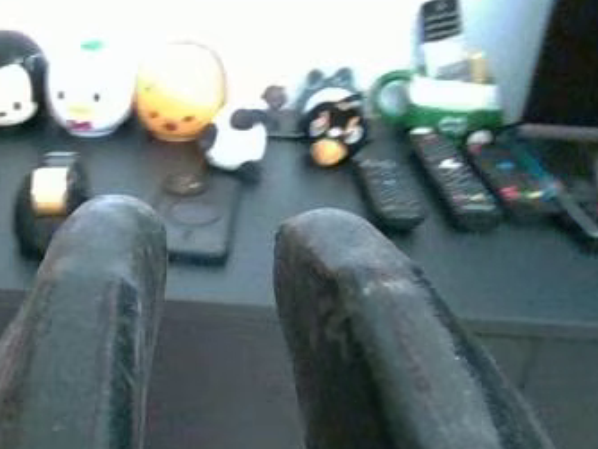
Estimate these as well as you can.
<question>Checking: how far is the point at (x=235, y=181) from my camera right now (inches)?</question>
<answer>27.9 in</answer>
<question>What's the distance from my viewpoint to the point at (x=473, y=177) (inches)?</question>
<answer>29.3 in</answer>
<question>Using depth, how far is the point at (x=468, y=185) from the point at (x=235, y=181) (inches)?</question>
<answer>8.9 in</answer>
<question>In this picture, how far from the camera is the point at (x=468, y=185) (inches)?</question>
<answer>28.7 in</answer>
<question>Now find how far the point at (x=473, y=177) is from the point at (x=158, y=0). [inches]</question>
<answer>15.9 in</answer>
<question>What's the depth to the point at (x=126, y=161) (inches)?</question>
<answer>29.0 in</answer>
